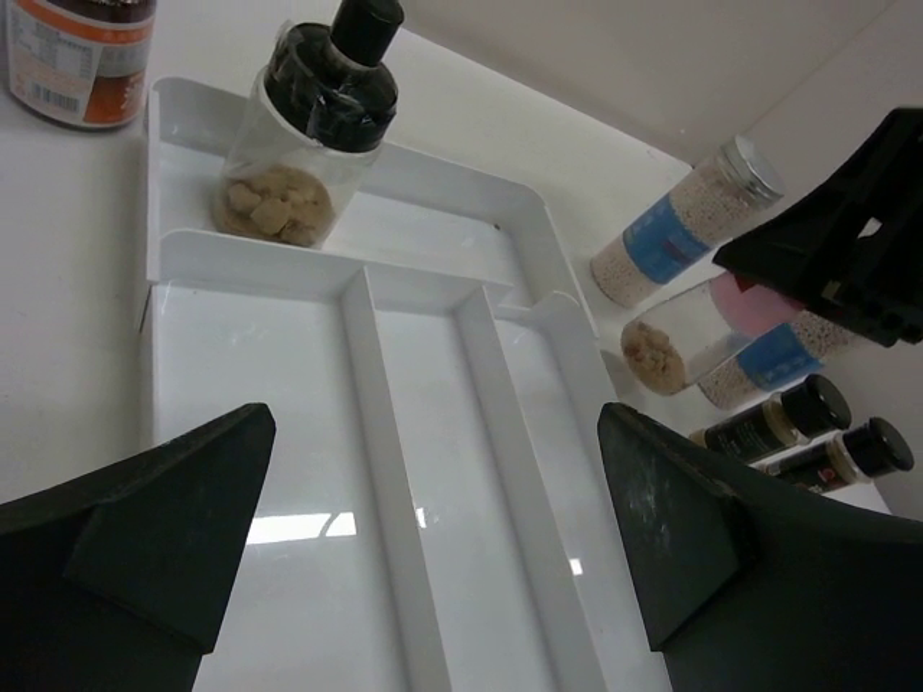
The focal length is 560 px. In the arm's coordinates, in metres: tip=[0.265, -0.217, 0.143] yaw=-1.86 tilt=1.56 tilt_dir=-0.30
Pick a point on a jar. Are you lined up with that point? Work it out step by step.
Jar: pixel (736, 183)
Going straight down, the gripper lands at: (275, 554)
Gap right in the picture ≈ 0.232 m
Gap up in the picture ≈ 0.261 m
Picture right, in the arm's axes = (cos(yaw), sin(yaw)) = (cos(-1.86), sin(-1.86)) = (-0.285, -0.958)
Picture up, in the arm's axes = (-sin(yaw), cos(yaw)) = (0.958, -0.285)
Move = gap right × picture right + gap up × picture up = 0.232 × (-0.285, -0.958) + 0.261 × (0.958, -0.285) = (0.184, -0.297) m
Goal = tip + move = (0.265, -0.217) + (0.184, -0.297) = (0.449, -0.514) m
Distance to move = √(0.184² + (-0.297)²) = 0.349 m
Lined up (within 0.02 m)? 0.349 ≥ 0.02, so no
